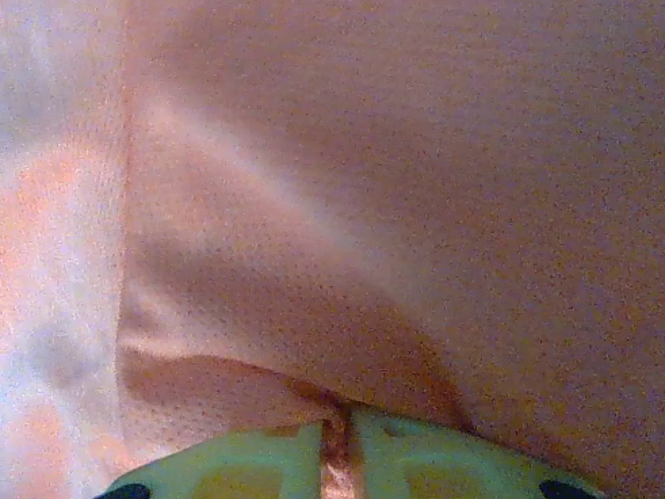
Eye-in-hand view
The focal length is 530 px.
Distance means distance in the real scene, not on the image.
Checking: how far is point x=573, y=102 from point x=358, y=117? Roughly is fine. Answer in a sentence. Between point x=573, y=102 and point x=358, y=117, the distance is 3 cm.
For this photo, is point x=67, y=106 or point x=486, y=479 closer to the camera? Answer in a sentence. Between point x=67, y=106 and point x=486, y=479, the one more in the foreground is point x=486, y=479.
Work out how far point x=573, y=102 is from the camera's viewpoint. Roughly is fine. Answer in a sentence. From the viewpoint of this photo, point x=573, y=102 is 7 cm away.
